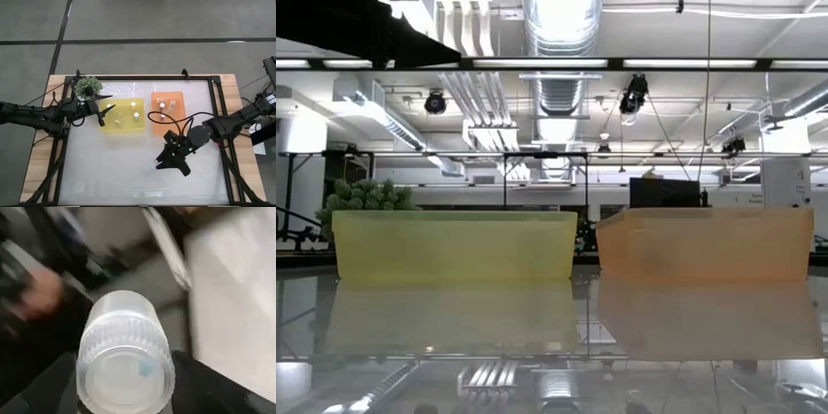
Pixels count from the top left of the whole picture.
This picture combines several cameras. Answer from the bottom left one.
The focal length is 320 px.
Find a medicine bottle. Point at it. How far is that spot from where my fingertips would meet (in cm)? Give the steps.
Where the fingertips would meet: at (131, 372), depth ≈ 10.9 cm
Medicine bottle: at (124, 358), depth ≈ 9.8 cm
Forward = object depth − fingertip depth = 9.8 − 10.9 = -1.1 cm
Right of the fingertips ≈ -0.3 cm
Down from the fingertips ≈ -0.6 cm
Straight-line distance = √(forward² + right² + down²) = √((-1.1)² + (-0.3)² + (-0.6)²) = 1.3 cm
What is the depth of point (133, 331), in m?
0.103
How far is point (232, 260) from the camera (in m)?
0.571
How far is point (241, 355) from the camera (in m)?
0.465
